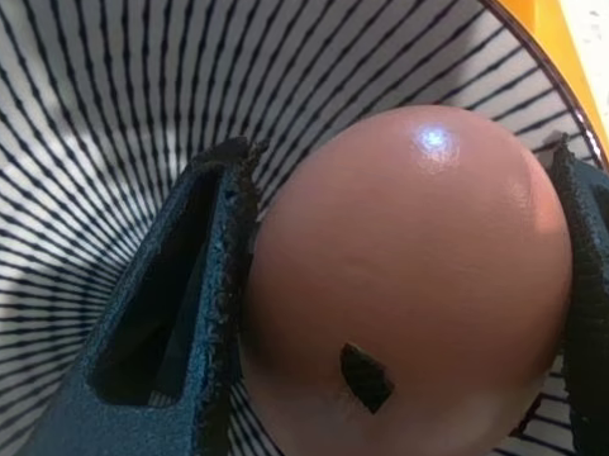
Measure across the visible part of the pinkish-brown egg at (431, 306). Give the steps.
Real span: about 3.9 cm
Edge pixels: (248, 273), (562, 330)
Span in the image = sqrt((562 - 248)^2 + (330 - 273)^2) = 319 px
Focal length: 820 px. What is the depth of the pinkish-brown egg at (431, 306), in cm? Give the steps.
Depth = focal length * real span / span in the image = 820 * 3.9 / 319 = 10.0 cm
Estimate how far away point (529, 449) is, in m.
0.122
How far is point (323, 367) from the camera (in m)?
0.099
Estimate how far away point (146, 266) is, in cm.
9.3
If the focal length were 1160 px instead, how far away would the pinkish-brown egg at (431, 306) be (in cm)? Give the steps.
Depth = focal length * real span / span in the image = 1160 * 3.9 / 319 = 14.2 cm
